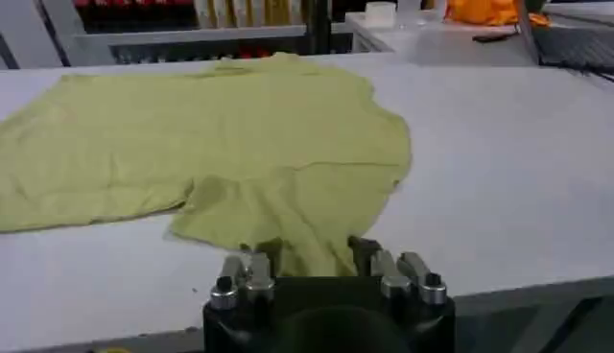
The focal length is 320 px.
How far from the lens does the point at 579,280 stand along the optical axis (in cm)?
21.3

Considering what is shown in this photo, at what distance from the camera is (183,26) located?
49.10 inches

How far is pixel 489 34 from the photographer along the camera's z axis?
2.813 feet

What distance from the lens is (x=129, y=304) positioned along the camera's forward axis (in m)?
0.19

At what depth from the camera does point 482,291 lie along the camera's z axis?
20.4 centimetres

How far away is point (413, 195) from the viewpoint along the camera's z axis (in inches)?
11.20

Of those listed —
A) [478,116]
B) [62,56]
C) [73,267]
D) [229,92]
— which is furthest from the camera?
[62,56]

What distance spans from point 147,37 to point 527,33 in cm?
128.9

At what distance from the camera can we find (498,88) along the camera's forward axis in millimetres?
512

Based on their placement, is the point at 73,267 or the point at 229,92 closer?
the point at 73,267

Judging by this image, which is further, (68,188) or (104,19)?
(104,19)

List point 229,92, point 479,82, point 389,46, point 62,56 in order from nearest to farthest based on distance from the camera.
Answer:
point 229,92 < point 479,82 < point 389,46 < point 62,56

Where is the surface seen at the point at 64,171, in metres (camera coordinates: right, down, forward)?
(-0.238, -0.011, 0.304)

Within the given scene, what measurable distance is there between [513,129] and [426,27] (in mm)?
664

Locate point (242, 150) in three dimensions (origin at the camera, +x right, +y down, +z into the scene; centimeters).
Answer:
(-7.4, -3.5, 34.2)

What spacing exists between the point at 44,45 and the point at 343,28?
1669 mm

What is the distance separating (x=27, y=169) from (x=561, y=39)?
995mm

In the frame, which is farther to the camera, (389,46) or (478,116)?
(389,46)

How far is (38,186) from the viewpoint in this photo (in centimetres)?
28.6

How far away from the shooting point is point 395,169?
1.034 feet

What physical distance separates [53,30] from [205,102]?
3.659ft

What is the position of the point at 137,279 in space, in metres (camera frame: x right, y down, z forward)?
(-0.115, 0.064, 0.209)

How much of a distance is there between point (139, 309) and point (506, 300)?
0.24 m
